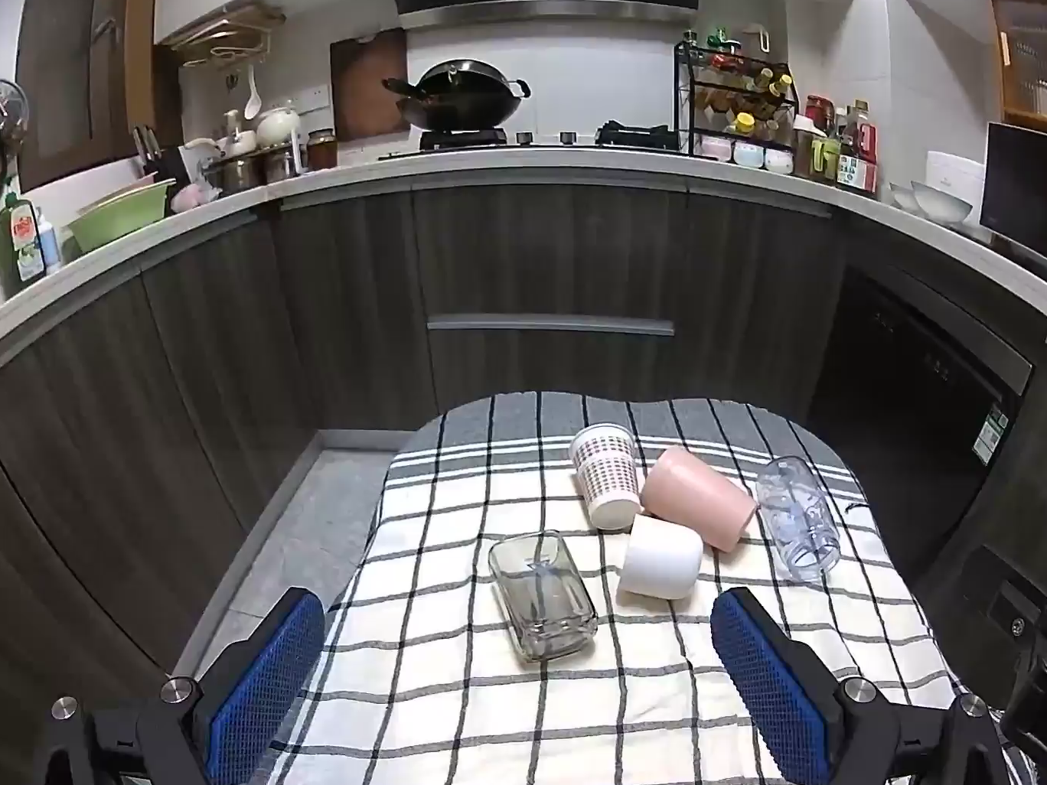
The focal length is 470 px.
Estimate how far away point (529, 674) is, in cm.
34.3
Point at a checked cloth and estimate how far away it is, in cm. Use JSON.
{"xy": [439, 783], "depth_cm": 26.7}
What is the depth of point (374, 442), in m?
1.348
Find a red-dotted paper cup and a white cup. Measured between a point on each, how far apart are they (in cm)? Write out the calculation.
Red-dotted paper cup: pixel (601, 451), depth ~ 47.2 cm
White cup: pixel (665, 552), depth ~ 36.5 cm
Difference across the image ~ 9.0 cm
Depth difference = 47.2 - 36.5 = 10.7 cm
Total distance = sqrt(difference across the image**2 + depth difference**2) = sqrt(9.0**2 + 10.7**2) = 14.0 cm
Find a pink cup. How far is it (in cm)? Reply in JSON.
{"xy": [686, 493], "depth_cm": 42.6}
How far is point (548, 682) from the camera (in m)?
0.337
